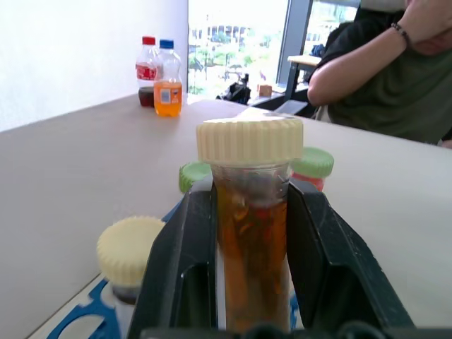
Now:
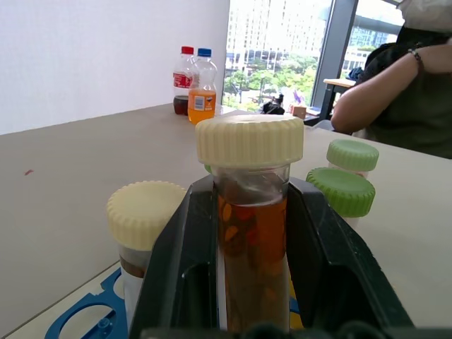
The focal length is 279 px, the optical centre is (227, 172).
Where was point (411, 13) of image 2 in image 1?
out of view
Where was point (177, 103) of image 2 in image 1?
[142, 96]
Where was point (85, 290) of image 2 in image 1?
[74, 303]
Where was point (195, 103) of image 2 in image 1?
[161, 96]
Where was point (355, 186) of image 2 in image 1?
hidden
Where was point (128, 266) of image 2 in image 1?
[117, 293]
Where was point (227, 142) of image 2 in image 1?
moved
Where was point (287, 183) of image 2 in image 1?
on the gripper
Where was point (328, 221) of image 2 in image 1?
on the gripper
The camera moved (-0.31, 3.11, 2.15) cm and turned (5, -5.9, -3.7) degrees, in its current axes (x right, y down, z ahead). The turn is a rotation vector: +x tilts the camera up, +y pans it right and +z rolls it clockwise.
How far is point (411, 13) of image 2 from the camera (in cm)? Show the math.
Match in image 1: out of view, so can't triangulate
Depth: about 83.2 cm
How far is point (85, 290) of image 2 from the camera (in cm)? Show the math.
Match in image 1: (74, 303)
Lens distortion: small
With the camera's turn undone = (74, 303) rotated by (-5, 5.9, 3.7) degrees = (95, 317)
Shift in y = 317 - 290 = 27 px
Pixels from centre = 317 - 172 = 145 px
Depth = (focal length * move down - pixels from centre * move ahead) / shift = (279 * 3.11 - 145 * 2.15) / 27 = (867.69 - 311.75) / 27 = 555.94 / 27 = 20.6 cm
